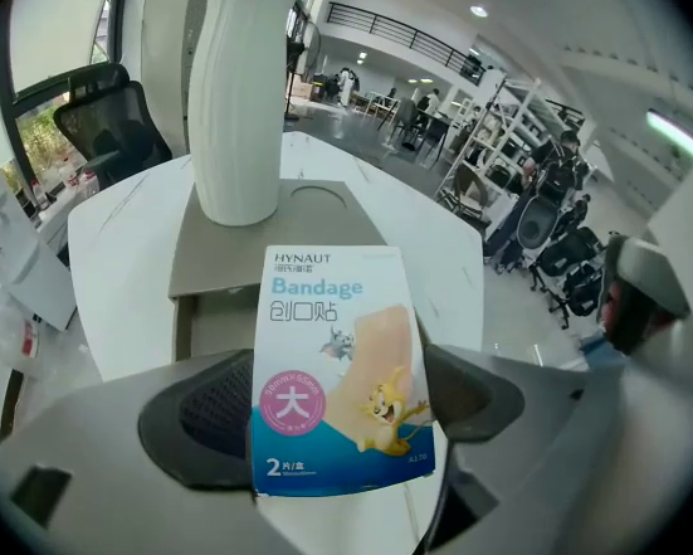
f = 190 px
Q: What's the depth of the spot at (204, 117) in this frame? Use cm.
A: 9.9 cm
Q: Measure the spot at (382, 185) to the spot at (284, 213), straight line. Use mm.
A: 343 mm
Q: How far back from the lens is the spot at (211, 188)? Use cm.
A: 14.8 cm
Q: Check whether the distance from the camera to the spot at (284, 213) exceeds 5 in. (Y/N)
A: Y
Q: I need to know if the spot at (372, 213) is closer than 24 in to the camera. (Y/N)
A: Y
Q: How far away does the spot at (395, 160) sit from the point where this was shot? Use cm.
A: 254.4 cm
